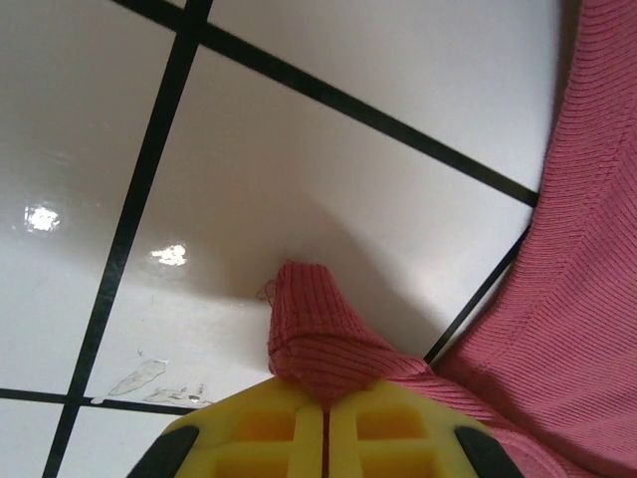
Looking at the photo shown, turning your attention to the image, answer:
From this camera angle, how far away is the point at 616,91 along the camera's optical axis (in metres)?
0.092

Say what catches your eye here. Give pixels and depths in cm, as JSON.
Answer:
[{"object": "ribbed red strap", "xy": [314, 340], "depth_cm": 8.3}]

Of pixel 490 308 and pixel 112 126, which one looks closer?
pixel 112 126

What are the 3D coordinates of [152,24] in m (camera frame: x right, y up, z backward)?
(-0.028, 0.037, -0.067)

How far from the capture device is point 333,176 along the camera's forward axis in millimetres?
89

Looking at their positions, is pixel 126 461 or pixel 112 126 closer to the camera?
pixel 112 126

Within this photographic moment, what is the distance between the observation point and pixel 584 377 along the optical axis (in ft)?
0.485

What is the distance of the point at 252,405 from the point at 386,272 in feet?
0.171

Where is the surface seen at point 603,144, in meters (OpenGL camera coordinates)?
(0.073, 0.025, -0.100)

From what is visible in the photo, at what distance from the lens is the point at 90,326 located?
0.095 m

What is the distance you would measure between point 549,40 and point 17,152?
0.110 m

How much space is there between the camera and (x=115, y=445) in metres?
0.121

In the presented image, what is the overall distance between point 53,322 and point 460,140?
0.105 metres

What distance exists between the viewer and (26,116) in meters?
0.070

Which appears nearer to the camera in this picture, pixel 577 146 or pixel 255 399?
pixel 255 399

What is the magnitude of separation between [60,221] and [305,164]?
0.052 m

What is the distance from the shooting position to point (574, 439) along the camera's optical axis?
0.560 ft

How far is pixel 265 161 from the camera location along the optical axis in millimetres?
84
